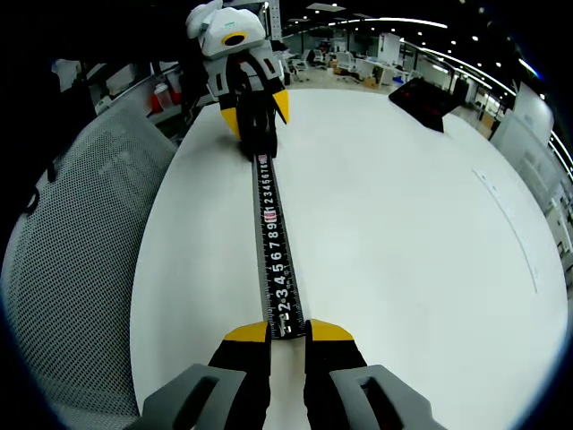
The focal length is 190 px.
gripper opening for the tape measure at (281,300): 2.5 cm.
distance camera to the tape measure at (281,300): 12.5 cm.
